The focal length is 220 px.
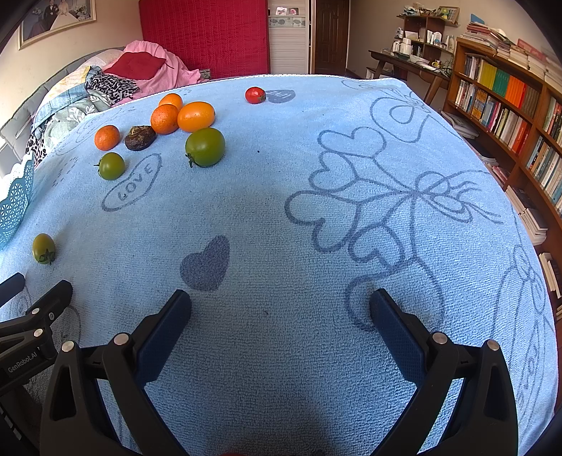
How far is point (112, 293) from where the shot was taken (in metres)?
0.11

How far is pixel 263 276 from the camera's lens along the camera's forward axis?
0.12 meters

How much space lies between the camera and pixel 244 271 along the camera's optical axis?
4.75 inches

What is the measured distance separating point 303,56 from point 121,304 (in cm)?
342.9

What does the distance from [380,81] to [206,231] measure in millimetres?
487

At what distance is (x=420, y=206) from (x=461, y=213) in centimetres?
4.6

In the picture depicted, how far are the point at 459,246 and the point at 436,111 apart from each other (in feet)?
5.98

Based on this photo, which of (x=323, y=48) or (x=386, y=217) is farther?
(x=323, y=48)

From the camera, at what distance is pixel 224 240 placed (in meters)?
0.13

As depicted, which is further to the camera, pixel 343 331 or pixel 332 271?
pixel 332 271

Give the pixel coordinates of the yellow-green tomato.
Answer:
(43, 248)

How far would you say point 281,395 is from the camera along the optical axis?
8.0 centimetres

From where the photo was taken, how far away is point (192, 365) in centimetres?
8.8

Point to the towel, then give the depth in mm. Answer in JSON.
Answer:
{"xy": [352, 246], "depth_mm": 127}

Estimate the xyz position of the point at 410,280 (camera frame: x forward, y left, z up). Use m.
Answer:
(0.109, -0.075, -0.030)

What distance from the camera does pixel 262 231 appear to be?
13.7 centimetres

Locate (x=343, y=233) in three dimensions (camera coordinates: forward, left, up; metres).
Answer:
(0.133, -0.039, -0.003)

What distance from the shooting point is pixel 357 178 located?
6.45 inches

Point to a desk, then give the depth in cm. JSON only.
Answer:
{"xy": [405, 63], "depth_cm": 120.4}

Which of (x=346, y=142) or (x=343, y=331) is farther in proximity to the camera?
(x=346, y=142)
